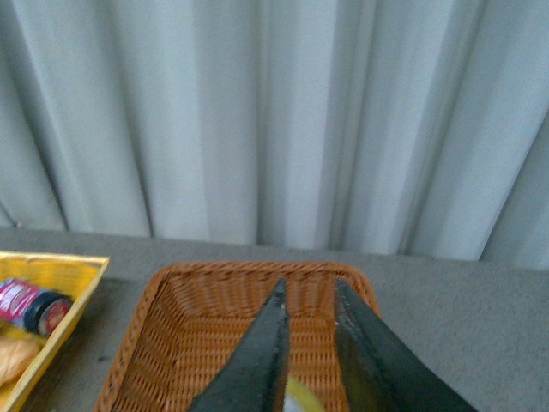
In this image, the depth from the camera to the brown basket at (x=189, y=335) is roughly 38.6 cm.
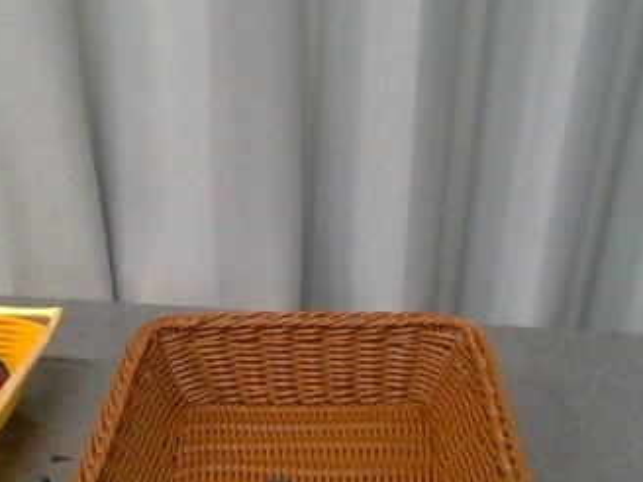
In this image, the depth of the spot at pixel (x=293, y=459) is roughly 50.3 cm.
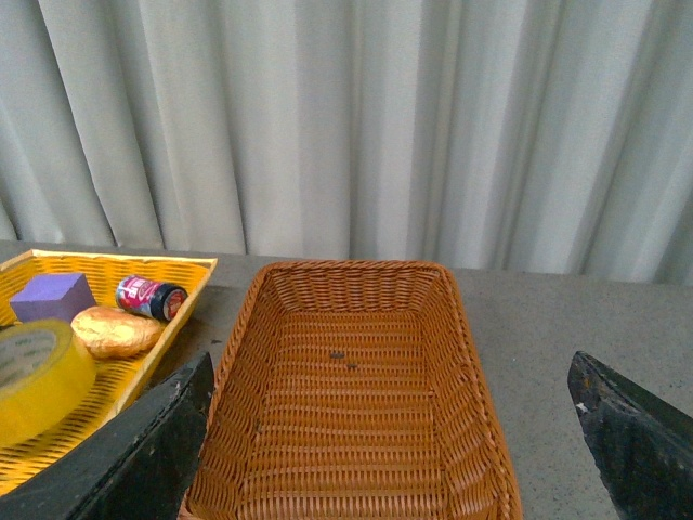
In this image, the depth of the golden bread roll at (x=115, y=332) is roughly 47.5 cm.
